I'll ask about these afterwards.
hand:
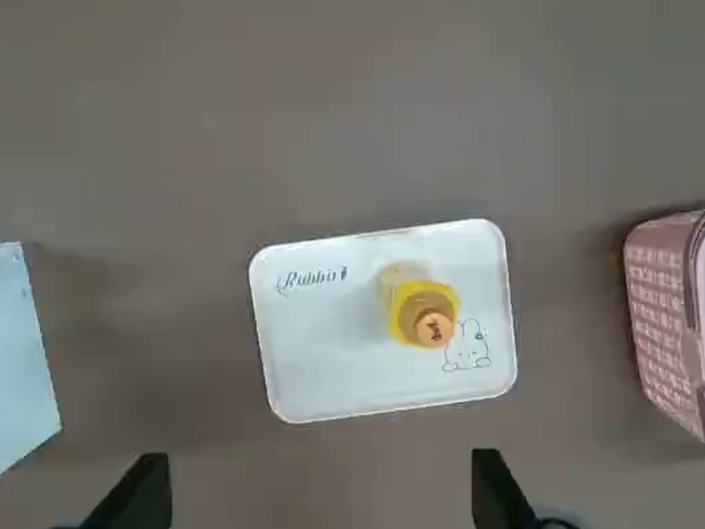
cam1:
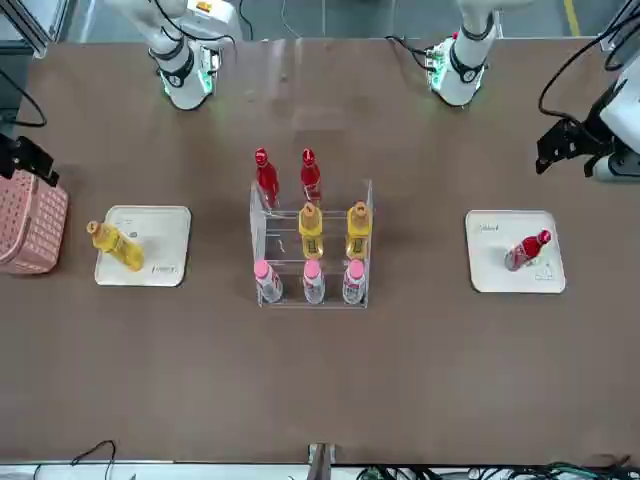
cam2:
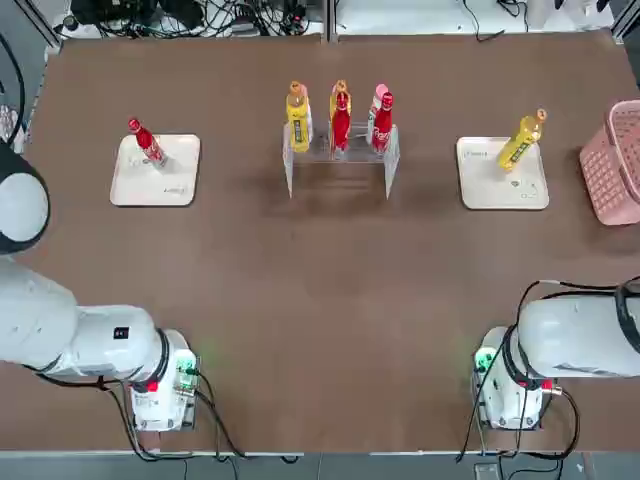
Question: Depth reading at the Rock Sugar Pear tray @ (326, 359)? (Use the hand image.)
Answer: 62.4 centimeters

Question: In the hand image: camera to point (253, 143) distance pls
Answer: 60.1 centimeters

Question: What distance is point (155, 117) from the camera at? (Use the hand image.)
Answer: 59.7 centimeters

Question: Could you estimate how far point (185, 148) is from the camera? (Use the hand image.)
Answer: 60.1 centimeters

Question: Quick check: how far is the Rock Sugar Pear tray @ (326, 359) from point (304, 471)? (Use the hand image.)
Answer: 14.9 centimeters

